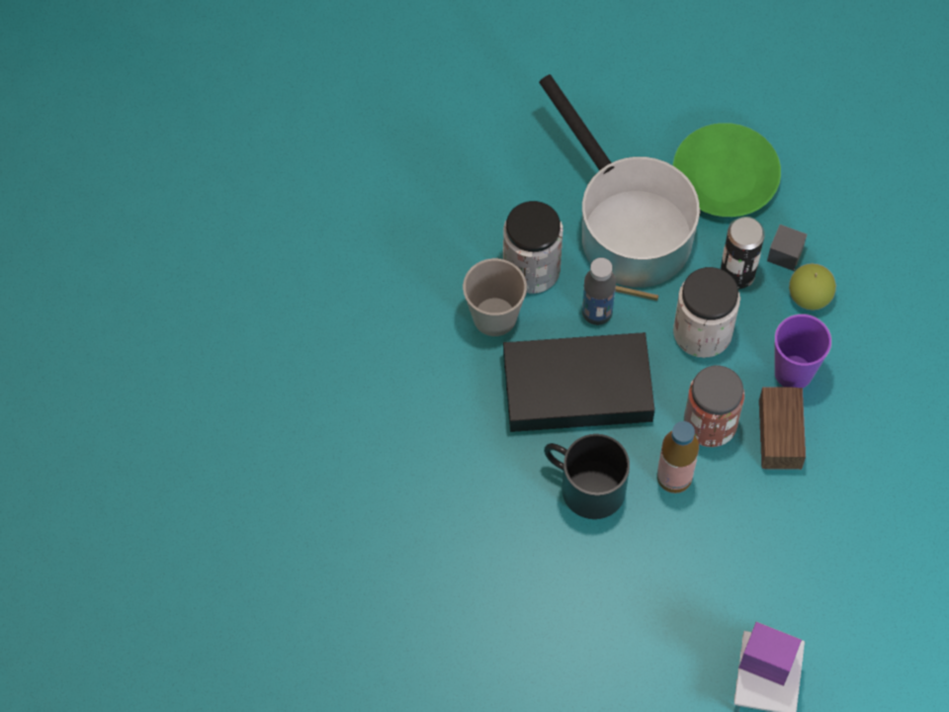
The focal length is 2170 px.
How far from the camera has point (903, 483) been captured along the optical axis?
307.6 cm

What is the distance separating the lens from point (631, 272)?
3168 millimetres

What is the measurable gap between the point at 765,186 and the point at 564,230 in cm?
31.1

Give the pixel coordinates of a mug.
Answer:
(592, 475)

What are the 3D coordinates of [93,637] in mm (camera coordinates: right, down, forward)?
(-525, 388, 2989)

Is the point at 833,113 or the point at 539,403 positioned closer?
the point at 539,403

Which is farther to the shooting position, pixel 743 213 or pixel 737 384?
pixel 743 213

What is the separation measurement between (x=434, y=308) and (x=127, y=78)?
2.056ft

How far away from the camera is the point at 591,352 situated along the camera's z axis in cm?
312.0

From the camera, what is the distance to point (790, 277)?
321.7 centimetres

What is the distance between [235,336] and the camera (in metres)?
3.18

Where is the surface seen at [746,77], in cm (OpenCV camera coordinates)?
(42.3, -43.2, 336.6)

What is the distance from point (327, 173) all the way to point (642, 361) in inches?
22.66

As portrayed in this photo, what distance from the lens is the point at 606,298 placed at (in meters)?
3.11

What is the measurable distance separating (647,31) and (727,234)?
1.491ft

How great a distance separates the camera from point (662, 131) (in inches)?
130.96

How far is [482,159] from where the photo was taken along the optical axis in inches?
130.22

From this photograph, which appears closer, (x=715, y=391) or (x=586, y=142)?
(x=715, y=391)
